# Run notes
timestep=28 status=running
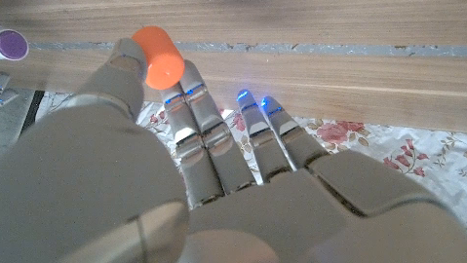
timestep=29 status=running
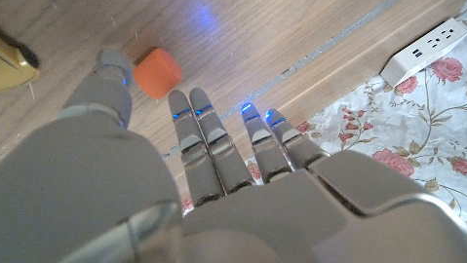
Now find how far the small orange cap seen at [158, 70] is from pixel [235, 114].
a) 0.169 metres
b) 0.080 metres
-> a
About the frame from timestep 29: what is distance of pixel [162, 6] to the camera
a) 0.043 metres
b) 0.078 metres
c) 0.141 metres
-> c
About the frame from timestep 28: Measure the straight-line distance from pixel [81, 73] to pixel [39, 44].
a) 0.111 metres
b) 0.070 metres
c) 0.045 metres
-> a
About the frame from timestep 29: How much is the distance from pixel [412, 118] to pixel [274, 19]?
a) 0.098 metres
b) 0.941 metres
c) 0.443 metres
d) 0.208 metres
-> c
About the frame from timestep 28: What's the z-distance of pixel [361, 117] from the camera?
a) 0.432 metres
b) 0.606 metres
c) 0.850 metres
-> a
